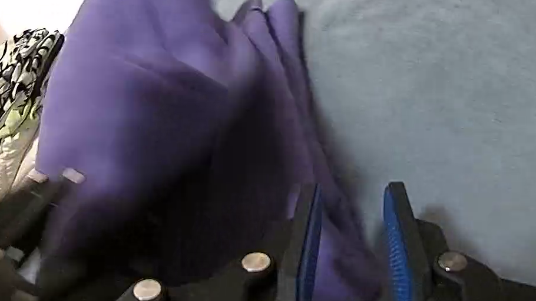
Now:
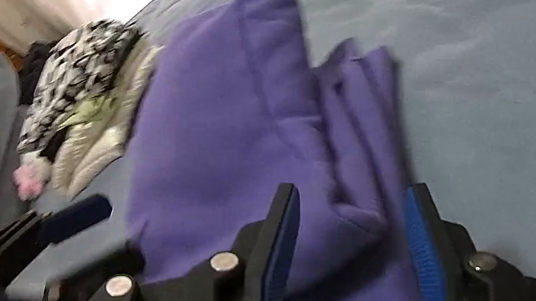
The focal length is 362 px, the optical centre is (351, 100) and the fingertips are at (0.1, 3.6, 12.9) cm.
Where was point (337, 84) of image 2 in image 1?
[240, 34]
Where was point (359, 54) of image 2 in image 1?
[263, 6]
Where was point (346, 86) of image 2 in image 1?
[249, 33]
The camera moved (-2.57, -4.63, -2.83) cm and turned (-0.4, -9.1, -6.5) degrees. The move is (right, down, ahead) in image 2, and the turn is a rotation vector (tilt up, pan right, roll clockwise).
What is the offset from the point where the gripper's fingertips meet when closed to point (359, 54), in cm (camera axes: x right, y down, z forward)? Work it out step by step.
Same point in image 1: (263, 6)
Lens distortion: too large to triangulate
Depth by eye ≈ 35.6 cm
Right of the camera = (x - centre x) × depth / focal length = (359 - 351) × 35.6 / 362 = 0.8 cm
Down from the camera = (y - centre y) × depth / focal length = (54 - 100) × 35.6 / 362 = -4.5 cm
Offset = (right, down, depth) - fingertips = (0.8, -4.5, 35.6) - (0.1, 3.6, 12.9) = (0.7, -8.1, 22.7) cm
Between the fingers? no
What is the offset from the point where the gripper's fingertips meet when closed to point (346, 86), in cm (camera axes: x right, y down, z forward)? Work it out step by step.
Same point in image 1: (249, 33)
Lens distortion: small
With the camera's turn undone = (249, 33) rotated by (0.4, 9.1, 6.5) degrees = (317, 25)
Parallax in y = 25 - 86 = -61 px
Pixels from centre = 25 - 100 = -75 px
Depth = (focal length × move down - pixels from centre × move ahead) / parallax = (362 × (-4.63) - (-75) × (-2.83)) / (-61) = (-1676.06 - 212.25) / (-61) = -1888.31 / (-61) = 31.0 cm
Right of the camera = (x - centre x) × depth / focal length = (346 - 351) × 31.0 / 362 = -0.4 cm
Down from the camera = (y - centre y) × depth / focal length = (86 - 100) × 31.0 / 362 = -1.2 cm
Offset = (right, down, depth) - fingertips = (-0.4, -1.2, 31.0) - (0.1, 3.6, 12.9) = (-0.5, -4.8, 18.1) cm
Between the fingers? no
